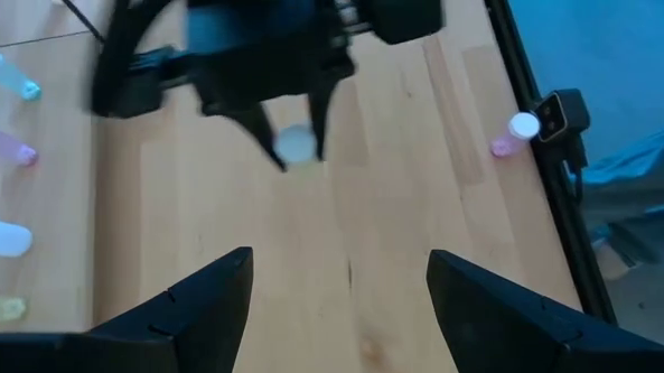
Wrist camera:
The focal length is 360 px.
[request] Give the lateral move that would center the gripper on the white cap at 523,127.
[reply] 20.7 cm to the right
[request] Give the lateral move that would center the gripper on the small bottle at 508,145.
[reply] 21.8 cm to the right
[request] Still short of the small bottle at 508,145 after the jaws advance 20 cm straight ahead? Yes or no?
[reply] yes
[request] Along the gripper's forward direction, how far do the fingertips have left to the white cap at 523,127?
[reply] 27.6 cm
